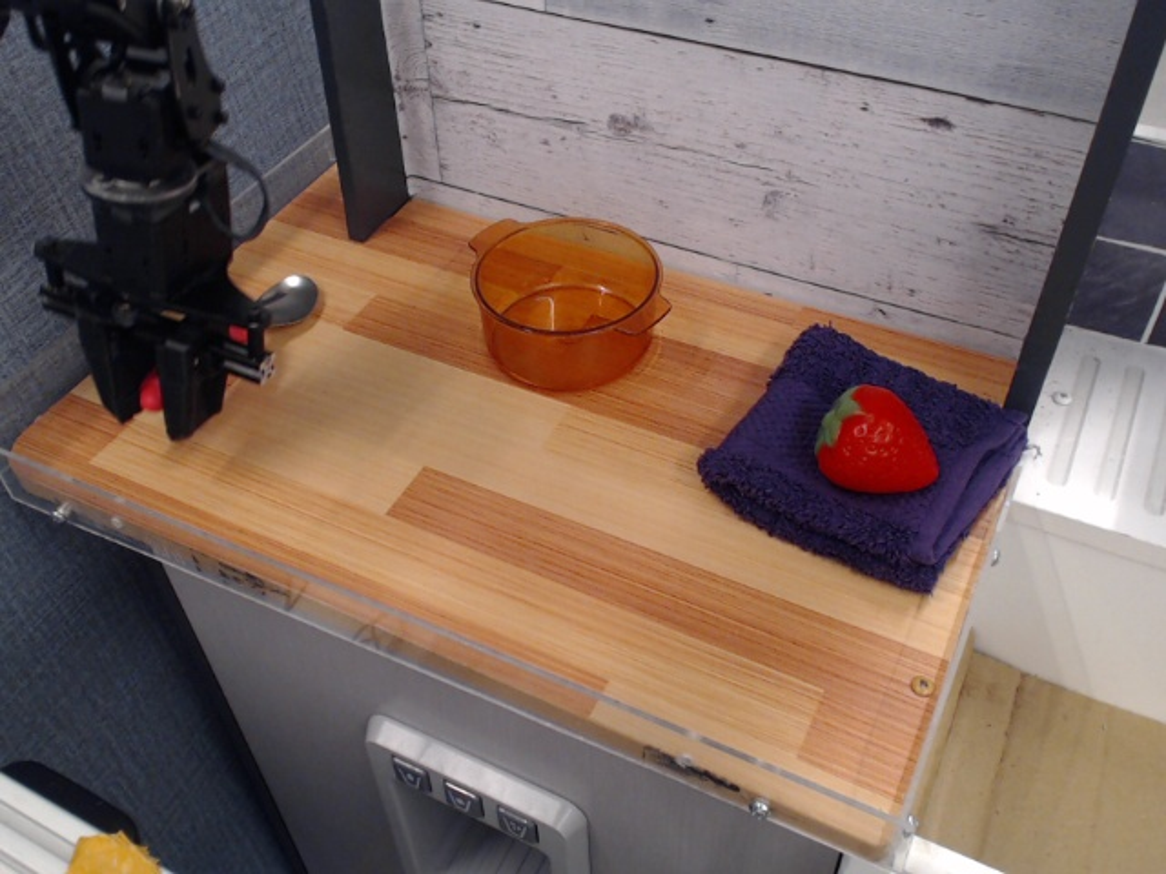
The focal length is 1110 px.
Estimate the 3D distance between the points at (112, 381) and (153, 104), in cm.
12.4
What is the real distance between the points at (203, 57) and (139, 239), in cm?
6.9
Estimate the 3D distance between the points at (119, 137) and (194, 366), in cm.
9.0
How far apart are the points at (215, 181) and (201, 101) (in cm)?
3.8
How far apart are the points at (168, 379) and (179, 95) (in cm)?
11.3
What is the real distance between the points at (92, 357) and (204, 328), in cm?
5.3
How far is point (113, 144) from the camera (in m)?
0.382
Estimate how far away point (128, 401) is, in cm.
46.1
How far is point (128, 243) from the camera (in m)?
0.405
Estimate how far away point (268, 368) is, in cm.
43.5
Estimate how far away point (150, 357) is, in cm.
46.6
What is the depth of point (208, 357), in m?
0.432
